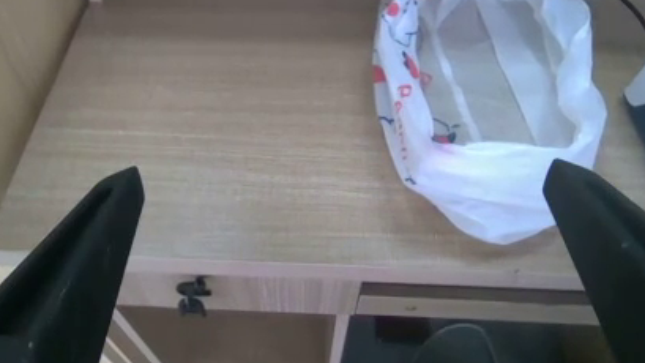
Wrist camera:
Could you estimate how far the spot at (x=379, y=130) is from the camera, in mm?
About 513 mm.
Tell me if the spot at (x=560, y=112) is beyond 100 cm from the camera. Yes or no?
No.
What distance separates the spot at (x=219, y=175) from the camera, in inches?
About 18.5 in.
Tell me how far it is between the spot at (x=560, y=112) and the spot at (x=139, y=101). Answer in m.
About 0.414 m.
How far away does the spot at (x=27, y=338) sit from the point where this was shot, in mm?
About 77 mm.
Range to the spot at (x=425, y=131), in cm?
About 40.0 cm.
